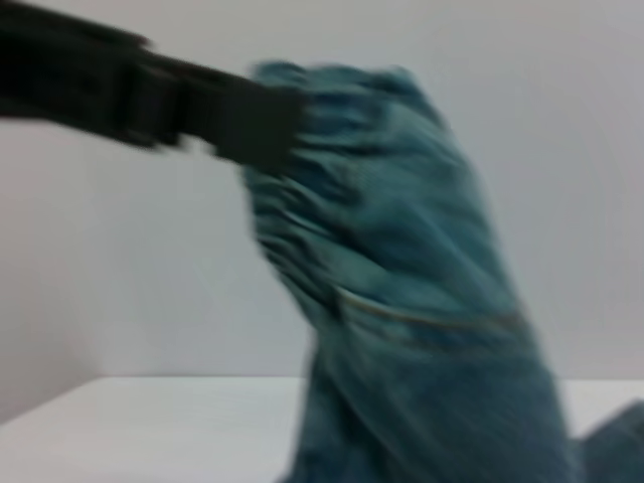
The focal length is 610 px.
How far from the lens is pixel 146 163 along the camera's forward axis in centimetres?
62.5

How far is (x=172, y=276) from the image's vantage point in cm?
67.0

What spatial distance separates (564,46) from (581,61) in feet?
0.045

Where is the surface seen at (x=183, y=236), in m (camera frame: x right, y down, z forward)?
(-0.151, -0.006, 0.635)

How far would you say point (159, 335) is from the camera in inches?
28.45

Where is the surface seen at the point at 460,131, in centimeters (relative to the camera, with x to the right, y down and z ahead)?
(9.2, -7.8, 42.5)

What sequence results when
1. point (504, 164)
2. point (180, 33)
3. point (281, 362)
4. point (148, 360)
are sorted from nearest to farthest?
point (504, 164) → point (180, 33) → point (281, 362) → point (148, 360)

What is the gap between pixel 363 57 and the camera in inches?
17.63

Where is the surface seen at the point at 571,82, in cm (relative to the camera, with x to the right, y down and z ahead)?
(14.8, -9.8, 37.5)

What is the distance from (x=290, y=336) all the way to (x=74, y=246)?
0.300m

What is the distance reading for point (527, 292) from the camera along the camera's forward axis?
444mm

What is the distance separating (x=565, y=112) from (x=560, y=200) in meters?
0.058

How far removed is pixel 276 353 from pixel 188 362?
0.451ft

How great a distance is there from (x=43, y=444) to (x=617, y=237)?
0.576 meters

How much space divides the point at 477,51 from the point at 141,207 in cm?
40.1

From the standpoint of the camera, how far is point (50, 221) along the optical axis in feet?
2.406

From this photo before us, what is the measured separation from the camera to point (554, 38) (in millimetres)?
371

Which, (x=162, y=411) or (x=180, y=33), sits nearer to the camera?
(x=180, y=33)

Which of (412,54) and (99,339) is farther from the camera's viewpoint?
(99,339)

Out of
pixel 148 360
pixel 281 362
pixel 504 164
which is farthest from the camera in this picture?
pixel 148 360

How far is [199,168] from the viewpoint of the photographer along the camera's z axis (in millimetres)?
586

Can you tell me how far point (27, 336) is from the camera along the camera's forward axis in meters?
0.828

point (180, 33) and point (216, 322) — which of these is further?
point (216, 322)
